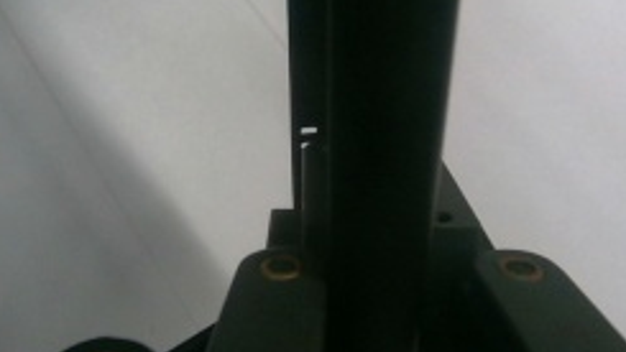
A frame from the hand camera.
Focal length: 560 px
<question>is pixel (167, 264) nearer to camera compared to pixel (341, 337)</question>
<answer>Nope.</answer>
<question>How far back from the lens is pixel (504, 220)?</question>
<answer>0.224 m.</answer>
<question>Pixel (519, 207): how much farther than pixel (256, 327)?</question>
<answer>0.166 m.</answer>
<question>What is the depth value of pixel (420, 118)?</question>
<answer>0.061 m.</answer>
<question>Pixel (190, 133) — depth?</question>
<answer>0.207 m.</answer>
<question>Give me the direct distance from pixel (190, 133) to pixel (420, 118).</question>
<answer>0.156 m.</answer>
